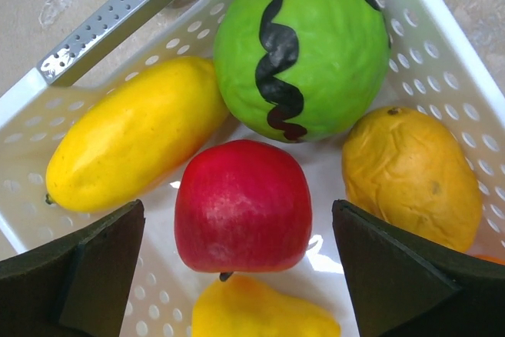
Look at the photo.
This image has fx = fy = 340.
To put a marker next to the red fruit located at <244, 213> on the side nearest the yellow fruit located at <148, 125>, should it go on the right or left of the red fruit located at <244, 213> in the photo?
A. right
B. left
B
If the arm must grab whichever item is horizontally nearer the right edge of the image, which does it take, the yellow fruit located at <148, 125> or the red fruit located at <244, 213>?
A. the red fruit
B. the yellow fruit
A
